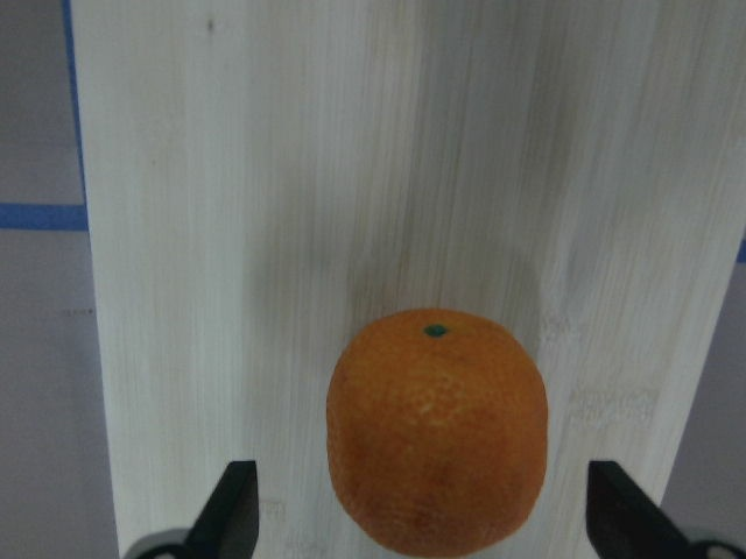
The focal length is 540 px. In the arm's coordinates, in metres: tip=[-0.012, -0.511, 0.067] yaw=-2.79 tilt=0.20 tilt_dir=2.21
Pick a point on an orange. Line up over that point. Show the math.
Orange: at (436, 398)
Where the gripper would land: (418, 475)
Gap right in the picture ≈ 0.004 m
Gap up in the picture ≈ 0.026 m
Picture right, in the arm's axes = (cos(yaw), sin(yaw)) = (cos(-2.79), sin(-2.79)) = (-0.939, -0.344)
Picture up, in the arm's axes = (-sin(yaw), cos(yaw)) = (0.344, -0.939)
Move = gap right × picture right + gap up × picture up = 0.004 × (-0.939, -0.344) + 0.026 × (0.344, -0.939) = (0.005, -0.026) m
Target = tip + move = (-0.012, -0.511) + (0.005, -0.026) = (-0.007, -0.537) m
Length of the move = √(0.005² + (-0.026)²) = 0.026 m
Lined up to begin with (within 0.02 m)? 0.026 ≥ 0.02, so no
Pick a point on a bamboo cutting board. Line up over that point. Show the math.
Bamboo cutting board: at (309, 169)
Where the gripper would land: (418, 475)
Gap right in the picture ≈ -0.031 m
Gap up in the picture ≈ 0.084 m
Picture right, in the arm's axes = (cos(yaw), sin(yaw)) = (cos(-2.79), sin(-2.79)) = (-0.939, -0.344)
Picture up, in the arm's axes = (-sin(yaw), cos(yaw)) = (0.344, -0.939)
Move = gap right × picture right + gap up × picture up = -0.031 × (-0.939, -0.344) + 0.084 × (0.344, -0.939) = (0.058, -0.068) m
Target = tip + move = (-0.012, -0.511) + (0.058, -0.068) = (0.046, -0.579) m
Length of the move = √(0.058² + (-0.068)²) = 0.089 m
Lined up to begin with (within 0.02 m)? 0.089 ≥ 0.02, so no
